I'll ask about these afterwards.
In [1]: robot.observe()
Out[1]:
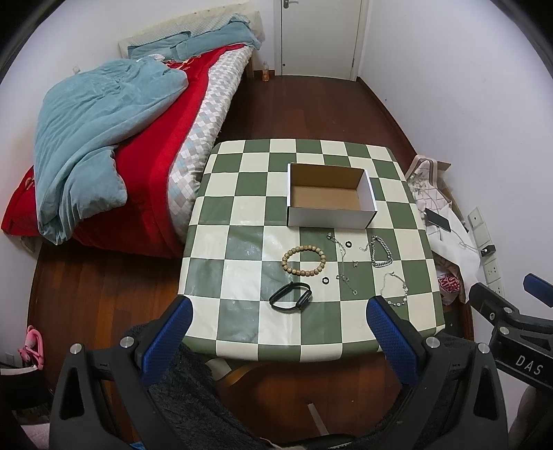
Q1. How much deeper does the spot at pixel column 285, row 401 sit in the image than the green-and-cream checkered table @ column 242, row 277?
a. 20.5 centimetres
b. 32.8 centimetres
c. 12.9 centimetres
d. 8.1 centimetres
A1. a.

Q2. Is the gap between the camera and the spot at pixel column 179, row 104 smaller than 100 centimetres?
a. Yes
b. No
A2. a.

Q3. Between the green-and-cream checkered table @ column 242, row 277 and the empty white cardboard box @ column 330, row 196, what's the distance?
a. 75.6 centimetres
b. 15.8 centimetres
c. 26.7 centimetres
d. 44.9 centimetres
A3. c.

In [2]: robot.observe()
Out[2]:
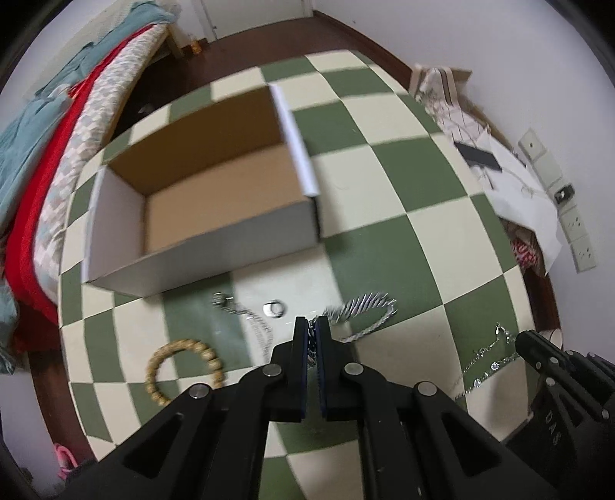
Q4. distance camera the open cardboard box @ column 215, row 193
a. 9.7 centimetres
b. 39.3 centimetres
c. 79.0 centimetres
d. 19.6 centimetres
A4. d.

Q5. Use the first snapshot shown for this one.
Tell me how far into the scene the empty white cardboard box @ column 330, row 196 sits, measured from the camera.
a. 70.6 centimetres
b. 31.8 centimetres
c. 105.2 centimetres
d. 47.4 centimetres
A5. d.

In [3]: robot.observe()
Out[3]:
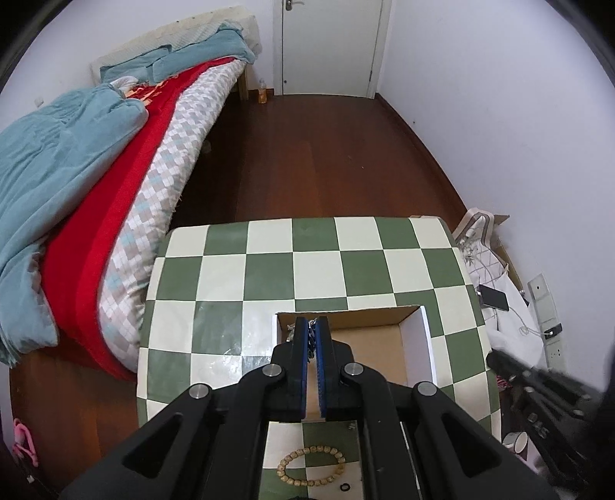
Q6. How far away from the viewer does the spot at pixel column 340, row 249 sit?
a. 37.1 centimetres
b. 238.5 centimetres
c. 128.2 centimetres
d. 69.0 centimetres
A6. a.

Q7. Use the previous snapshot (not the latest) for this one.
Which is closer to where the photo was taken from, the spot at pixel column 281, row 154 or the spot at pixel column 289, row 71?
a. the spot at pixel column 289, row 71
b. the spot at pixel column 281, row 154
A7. b.

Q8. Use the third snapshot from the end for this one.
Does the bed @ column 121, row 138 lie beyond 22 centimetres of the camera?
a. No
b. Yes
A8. b.

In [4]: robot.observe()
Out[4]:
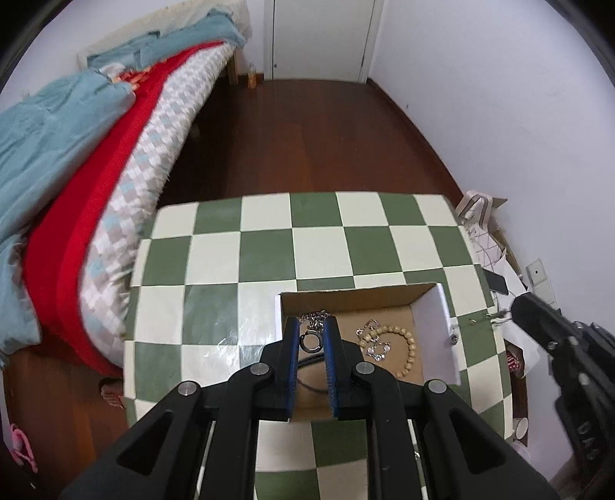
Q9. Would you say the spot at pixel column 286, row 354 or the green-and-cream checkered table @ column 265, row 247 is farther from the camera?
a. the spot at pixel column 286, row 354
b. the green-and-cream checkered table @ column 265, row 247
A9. b.

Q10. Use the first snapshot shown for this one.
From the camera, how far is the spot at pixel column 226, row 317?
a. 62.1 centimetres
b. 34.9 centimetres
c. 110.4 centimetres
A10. b.

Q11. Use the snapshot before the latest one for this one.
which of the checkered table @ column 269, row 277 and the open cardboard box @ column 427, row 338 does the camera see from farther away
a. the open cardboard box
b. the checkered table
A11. b.

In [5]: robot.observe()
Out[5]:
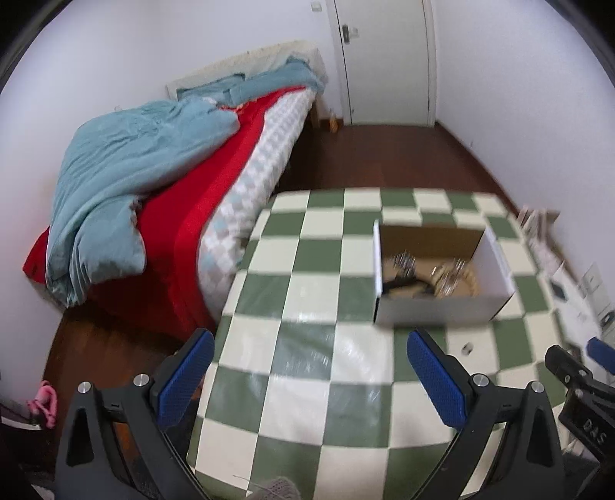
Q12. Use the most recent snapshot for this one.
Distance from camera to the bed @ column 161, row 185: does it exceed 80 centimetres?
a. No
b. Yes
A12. a.

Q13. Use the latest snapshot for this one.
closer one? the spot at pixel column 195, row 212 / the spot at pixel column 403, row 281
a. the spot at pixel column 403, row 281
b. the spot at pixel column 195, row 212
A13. a.

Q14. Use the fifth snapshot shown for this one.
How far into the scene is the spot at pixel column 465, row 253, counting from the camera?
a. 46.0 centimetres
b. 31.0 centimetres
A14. b.

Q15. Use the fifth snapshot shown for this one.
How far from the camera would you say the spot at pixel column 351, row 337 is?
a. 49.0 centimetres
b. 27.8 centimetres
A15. b.

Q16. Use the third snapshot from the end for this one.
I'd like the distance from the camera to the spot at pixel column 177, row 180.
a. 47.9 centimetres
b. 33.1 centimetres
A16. a.

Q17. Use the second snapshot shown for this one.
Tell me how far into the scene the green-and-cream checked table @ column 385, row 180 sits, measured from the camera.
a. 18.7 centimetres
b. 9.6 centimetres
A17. a.

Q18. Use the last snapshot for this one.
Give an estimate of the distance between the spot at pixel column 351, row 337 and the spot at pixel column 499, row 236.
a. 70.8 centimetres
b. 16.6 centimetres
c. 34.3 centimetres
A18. c.

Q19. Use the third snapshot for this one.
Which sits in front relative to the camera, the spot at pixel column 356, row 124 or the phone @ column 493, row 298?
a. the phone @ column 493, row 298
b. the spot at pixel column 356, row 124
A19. a.

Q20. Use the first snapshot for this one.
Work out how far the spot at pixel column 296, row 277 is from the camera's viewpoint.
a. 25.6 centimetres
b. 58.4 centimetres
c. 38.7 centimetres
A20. c.

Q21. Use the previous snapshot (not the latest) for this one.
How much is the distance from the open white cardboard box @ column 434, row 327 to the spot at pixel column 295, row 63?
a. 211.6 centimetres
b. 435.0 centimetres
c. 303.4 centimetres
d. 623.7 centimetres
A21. a.

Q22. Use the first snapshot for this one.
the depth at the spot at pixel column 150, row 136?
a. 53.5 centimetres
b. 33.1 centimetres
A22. a.

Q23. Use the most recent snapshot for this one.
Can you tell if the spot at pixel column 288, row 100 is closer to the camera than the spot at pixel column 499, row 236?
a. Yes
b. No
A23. b.

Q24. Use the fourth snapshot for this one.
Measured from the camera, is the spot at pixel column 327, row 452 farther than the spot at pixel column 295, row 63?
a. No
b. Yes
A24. a.

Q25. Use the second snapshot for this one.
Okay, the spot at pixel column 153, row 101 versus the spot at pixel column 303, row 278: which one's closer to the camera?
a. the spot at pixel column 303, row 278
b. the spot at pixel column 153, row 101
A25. a.

